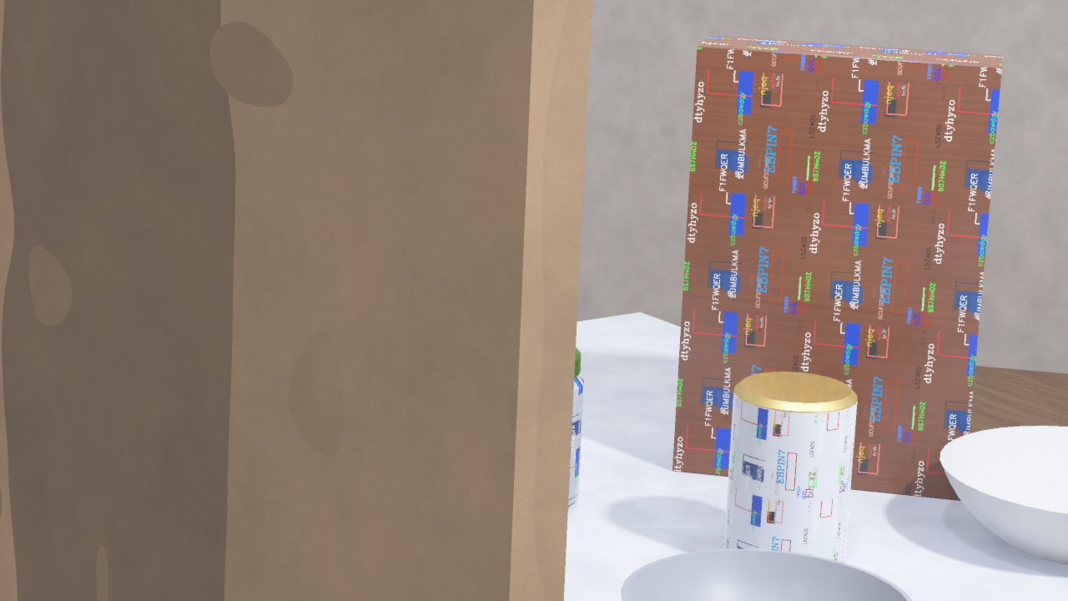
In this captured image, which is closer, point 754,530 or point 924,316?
point 754,530

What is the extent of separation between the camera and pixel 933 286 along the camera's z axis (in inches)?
61.86

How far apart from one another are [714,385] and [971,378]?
0.169m

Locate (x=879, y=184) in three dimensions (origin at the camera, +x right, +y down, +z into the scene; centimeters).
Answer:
(22.3, -7.5, 156.2)

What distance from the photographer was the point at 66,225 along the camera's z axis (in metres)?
0.917

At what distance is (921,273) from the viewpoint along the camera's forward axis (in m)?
1.571

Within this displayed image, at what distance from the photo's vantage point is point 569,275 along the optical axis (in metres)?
0.688

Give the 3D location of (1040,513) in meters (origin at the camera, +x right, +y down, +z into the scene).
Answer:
(0.302, 0.127, 1.444)

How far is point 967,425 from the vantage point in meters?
1.589

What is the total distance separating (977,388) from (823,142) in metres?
2.737

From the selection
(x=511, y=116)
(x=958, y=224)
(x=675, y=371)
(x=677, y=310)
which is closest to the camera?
(x=511, y=116)

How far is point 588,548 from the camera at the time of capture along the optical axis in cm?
148.5

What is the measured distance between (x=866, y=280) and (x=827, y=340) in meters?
0.048

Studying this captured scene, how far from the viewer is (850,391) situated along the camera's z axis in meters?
1.448

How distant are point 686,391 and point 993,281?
9.184ft

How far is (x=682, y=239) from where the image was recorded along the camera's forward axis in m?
4.408

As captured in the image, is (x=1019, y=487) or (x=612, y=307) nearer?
(x=1019, y=487)

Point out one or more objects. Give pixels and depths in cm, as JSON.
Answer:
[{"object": "box", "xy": [838, 243], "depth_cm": 157.7}]
